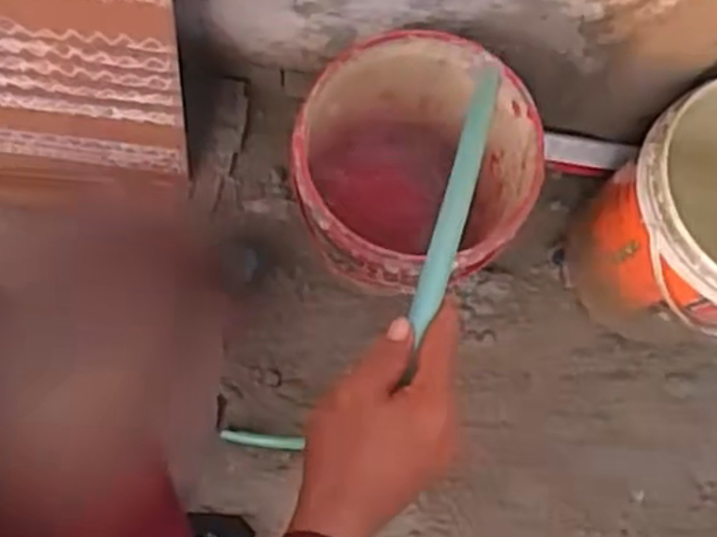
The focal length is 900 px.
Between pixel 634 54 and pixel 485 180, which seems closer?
pixel 634 54

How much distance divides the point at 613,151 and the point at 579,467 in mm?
518

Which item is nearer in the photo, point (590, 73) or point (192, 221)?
point (590, 73)

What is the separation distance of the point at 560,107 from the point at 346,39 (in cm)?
36.9

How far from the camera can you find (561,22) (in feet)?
3.985

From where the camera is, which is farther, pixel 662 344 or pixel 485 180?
pixel 662 344

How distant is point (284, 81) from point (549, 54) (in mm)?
453

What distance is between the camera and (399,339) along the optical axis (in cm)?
56.7

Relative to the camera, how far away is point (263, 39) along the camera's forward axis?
1373 millimetres

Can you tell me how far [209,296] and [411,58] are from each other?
0.511 meters

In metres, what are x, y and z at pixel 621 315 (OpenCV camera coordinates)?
(0.430, 0.076, 1.533)

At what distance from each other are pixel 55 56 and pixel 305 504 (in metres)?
0.931

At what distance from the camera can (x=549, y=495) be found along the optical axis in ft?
4.792

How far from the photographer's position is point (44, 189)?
4.834 ft

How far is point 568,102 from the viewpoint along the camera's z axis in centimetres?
144.0

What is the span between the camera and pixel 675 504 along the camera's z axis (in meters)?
1.490

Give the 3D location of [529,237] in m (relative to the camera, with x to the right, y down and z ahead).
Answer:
(0.287, -0.053, 1.556)

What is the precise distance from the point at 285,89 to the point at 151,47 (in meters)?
0.359

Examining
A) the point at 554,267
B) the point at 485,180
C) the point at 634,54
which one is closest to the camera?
the point at 634,54

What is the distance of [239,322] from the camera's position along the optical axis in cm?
146.5

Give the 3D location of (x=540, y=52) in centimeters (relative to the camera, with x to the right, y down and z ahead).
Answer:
(26.1, -31.2, 131.8)

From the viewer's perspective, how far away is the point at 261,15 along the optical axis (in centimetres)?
130.2

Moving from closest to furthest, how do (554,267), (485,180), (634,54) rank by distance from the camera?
(634,54), (485,180), (554,267)
